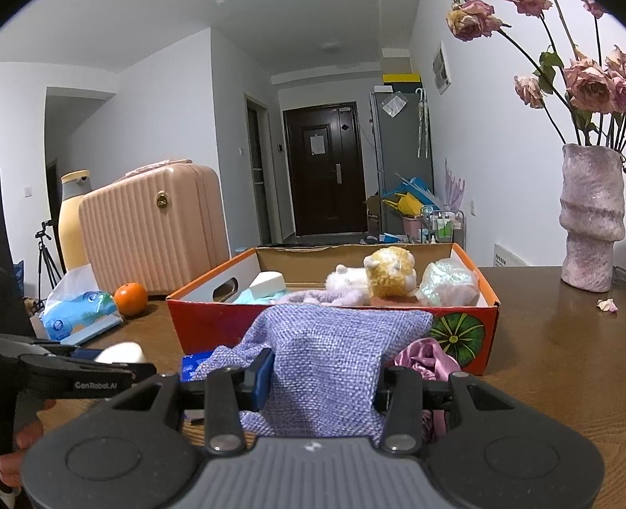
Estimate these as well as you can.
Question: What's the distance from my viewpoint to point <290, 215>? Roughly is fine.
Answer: 189 in from the camera.

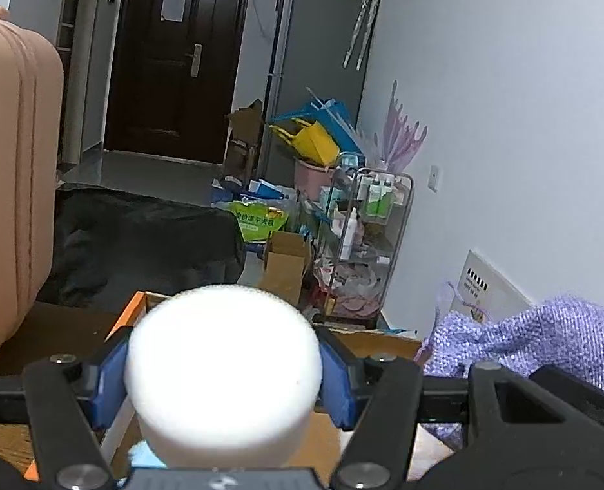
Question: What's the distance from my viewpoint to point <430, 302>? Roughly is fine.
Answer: 63 in from the camera.

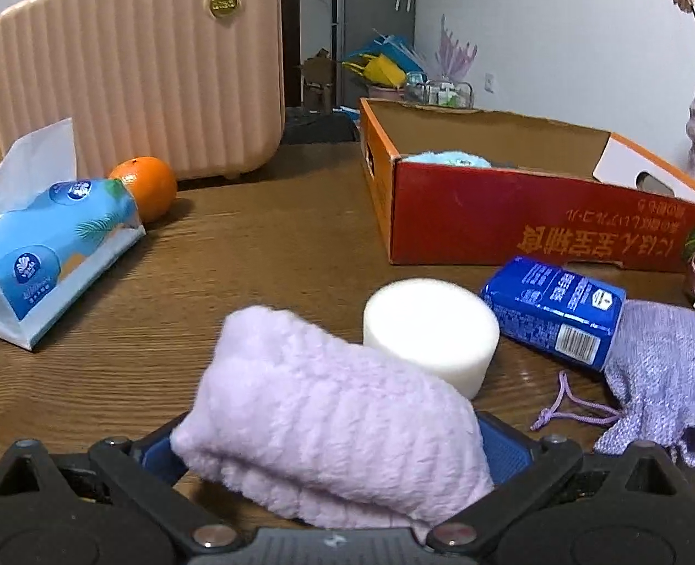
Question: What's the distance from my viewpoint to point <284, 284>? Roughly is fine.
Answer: 10 in from the camera.

